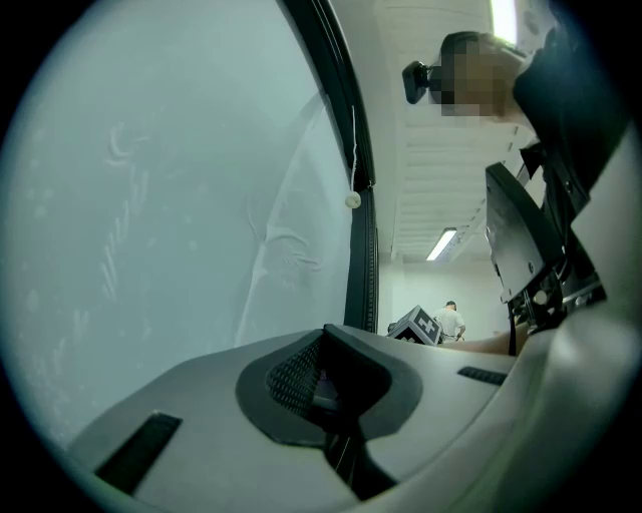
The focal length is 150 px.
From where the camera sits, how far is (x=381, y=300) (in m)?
2.542

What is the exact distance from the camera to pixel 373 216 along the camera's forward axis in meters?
0.561

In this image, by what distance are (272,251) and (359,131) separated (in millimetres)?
547

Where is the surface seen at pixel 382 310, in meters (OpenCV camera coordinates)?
(1.063, 0.957, 2.473)

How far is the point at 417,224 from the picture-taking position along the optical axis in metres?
1.980

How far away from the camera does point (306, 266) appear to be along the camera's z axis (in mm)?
220

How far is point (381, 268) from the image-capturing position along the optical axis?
277.8cm

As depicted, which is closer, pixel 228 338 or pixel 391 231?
pixel 228 338

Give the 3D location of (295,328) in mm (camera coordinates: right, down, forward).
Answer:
(-35, 95, 185)

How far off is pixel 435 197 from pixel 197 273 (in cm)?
214.5

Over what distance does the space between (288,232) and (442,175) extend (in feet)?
6.187

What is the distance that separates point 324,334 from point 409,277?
305.1 centimetres

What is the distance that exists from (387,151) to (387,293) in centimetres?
224.4

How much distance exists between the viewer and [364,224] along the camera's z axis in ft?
1.798

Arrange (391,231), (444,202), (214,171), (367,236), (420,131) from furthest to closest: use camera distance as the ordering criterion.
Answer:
1. (391,231)
2. (444,202)
3. (420,131)
4. (367,236)
5. (214,171)

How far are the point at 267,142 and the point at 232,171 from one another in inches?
2.57

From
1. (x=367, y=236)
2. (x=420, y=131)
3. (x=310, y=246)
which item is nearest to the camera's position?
(x=310, y=246)

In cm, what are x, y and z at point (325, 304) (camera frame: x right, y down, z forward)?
(0.7, 9.6, 29.1)

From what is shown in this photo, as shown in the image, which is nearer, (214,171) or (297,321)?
(214,171)

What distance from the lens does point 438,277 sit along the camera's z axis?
249.0 centimetres

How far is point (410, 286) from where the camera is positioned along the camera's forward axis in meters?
2.565

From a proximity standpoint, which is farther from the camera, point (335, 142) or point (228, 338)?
point (335, 142)

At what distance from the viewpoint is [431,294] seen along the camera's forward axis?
2.411 meters
